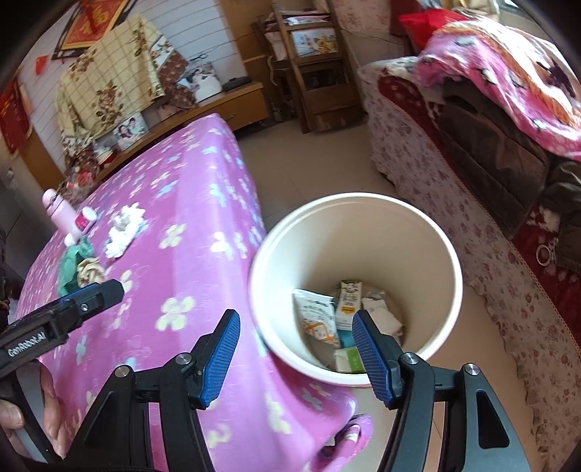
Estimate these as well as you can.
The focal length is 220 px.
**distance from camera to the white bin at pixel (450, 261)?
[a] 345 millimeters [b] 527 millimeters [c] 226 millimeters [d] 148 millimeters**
c

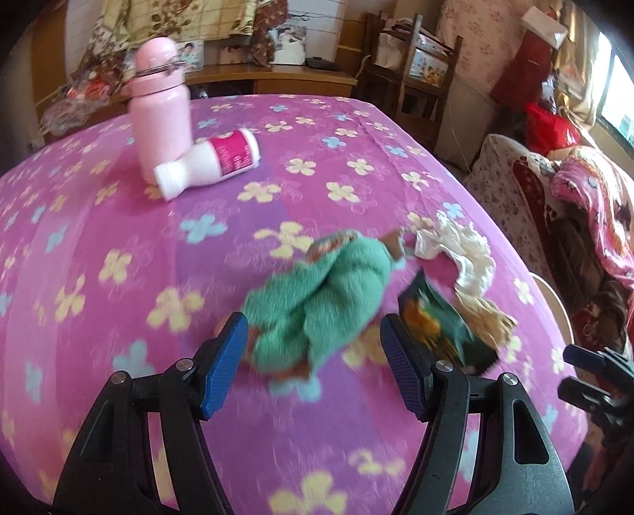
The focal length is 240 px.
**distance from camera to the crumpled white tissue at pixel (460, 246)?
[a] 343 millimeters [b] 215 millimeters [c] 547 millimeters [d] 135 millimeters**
b

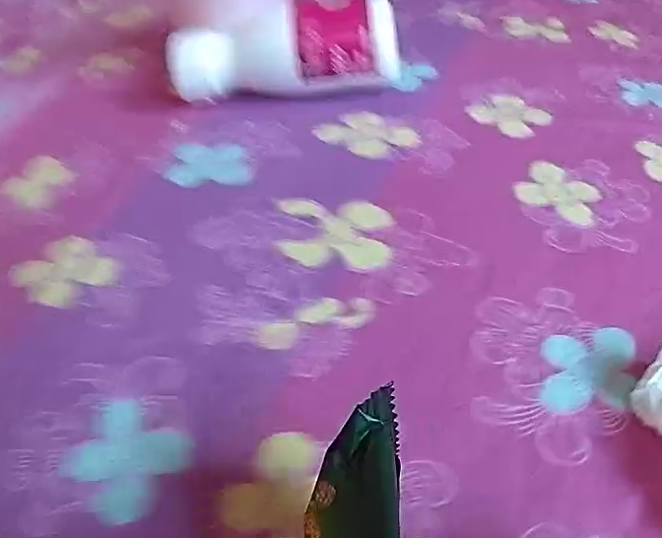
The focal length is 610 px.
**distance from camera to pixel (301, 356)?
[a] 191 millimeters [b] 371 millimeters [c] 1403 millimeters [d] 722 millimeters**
a

